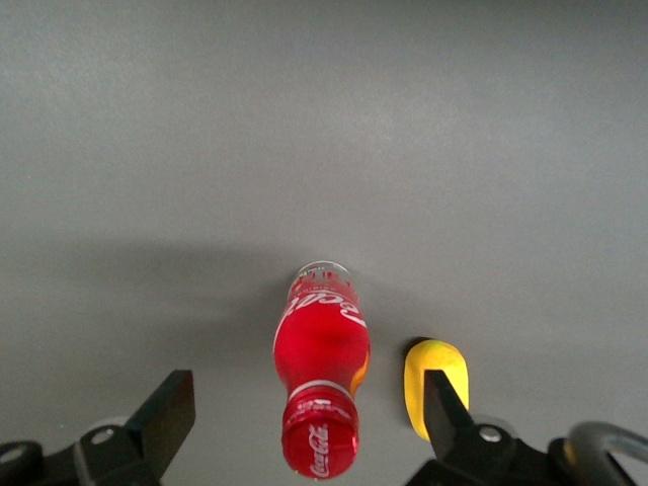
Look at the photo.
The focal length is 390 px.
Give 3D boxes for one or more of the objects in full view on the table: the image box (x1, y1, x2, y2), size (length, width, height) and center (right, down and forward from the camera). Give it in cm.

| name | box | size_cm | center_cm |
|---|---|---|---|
| red coca-cola bottle | [274, 261, 370, 479] | [4.1, 3.9, 18.3] | [-0.1, 4.1, 21.6] |

